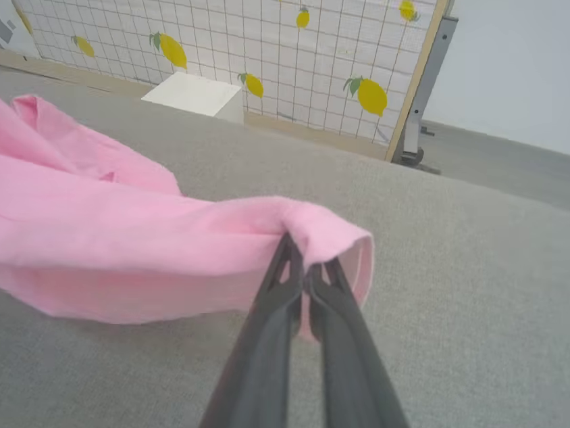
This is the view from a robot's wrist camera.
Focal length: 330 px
Looking at this photo, what's the depth of the spot at pixel [377, 101]? Use centimetres. Just the number.
=> 84.6
What depth would a depth sensor at the camera report for the spot at pixel [146, 117]? Use centimetres. Just the number.
=> 46.3
For this image, determine the depth of the spot at pixel [400, 21]. Use centimetres. Just the number.
=> 70.5
Between the spot at pixel [496, 113] and the spot at pixel [402, 158], how far is it? Use centimetres. Just the number.
=> 28.0
Give me the direct distance from the spot at pixel [400, 21] to the spot at pixel [529, 140]. Use centimetres. Just the number.
=> 53.7
how about the spot at pixel [529, 140], is it farther than 70 cm from the camera
Answer yes or no.
=> yes
Under 40 cm from the camera, the spot at pixel [402, 158]? Answer yes or no.
=> no
